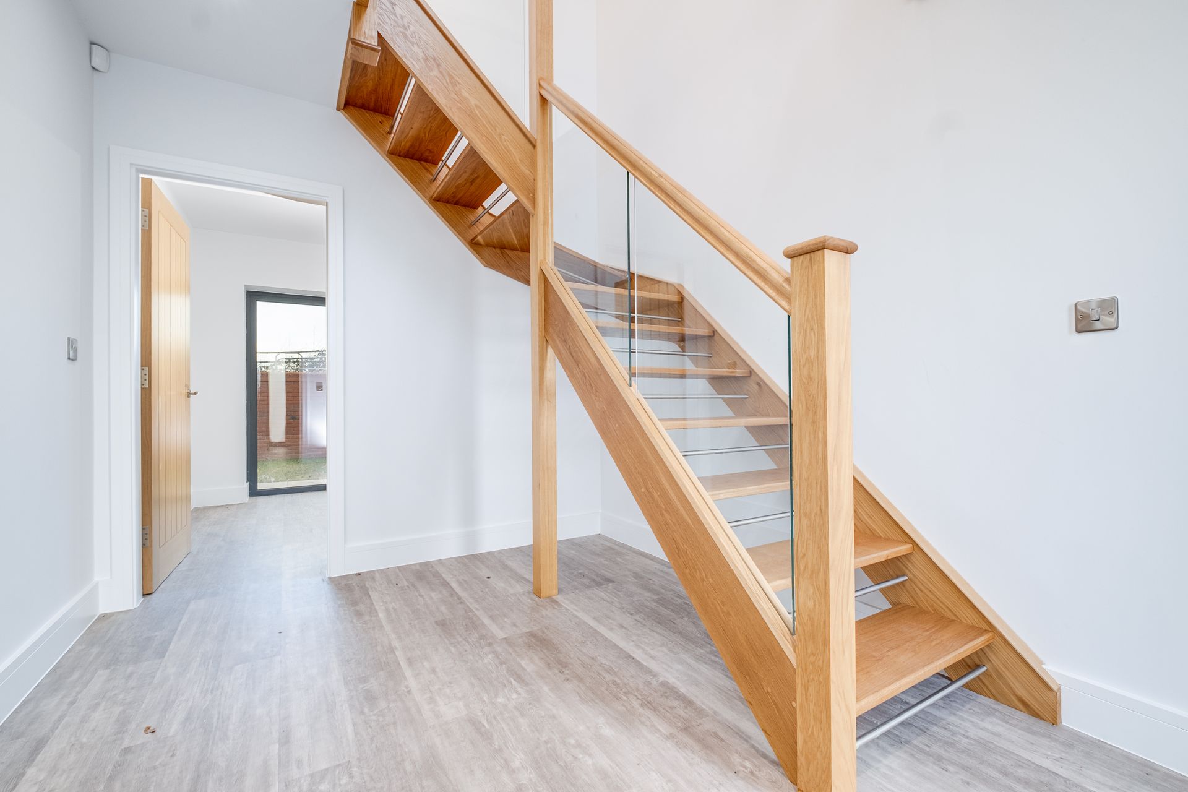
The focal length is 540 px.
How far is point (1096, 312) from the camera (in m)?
1.45
